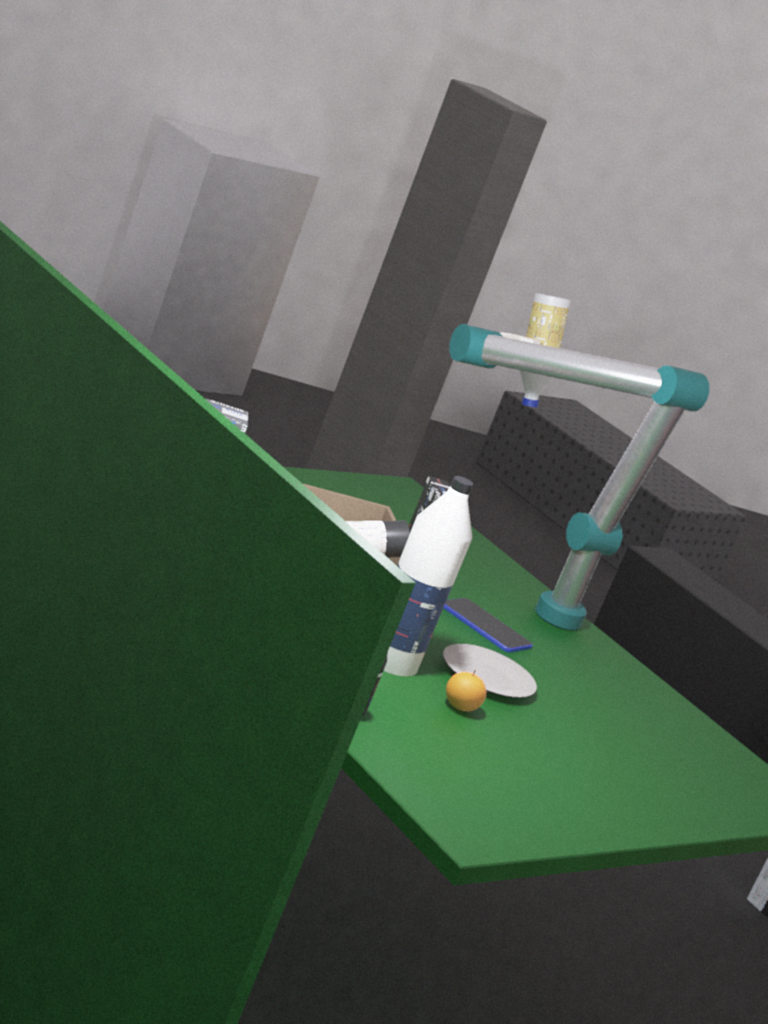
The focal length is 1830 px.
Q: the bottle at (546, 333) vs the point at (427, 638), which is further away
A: the bottle at (546, 333)
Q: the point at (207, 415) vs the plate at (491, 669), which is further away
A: the plate at (491, 669)
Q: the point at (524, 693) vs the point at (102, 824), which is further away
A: the point at (524, 693)
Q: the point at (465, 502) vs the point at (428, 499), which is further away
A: the point at (428, 499)
